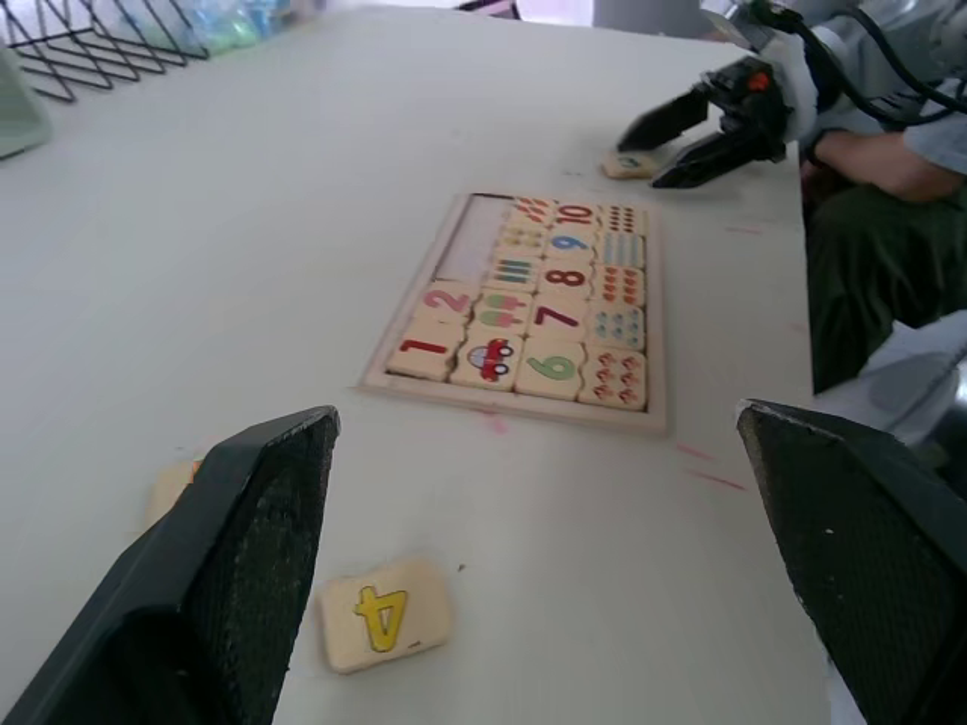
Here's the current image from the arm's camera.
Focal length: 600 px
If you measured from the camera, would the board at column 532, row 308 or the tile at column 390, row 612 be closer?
The tile.
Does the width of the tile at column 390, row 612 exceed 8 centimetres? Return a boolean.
False
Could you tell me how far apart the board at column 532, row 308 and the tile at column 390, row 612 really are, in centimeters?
16.4 centimetres.
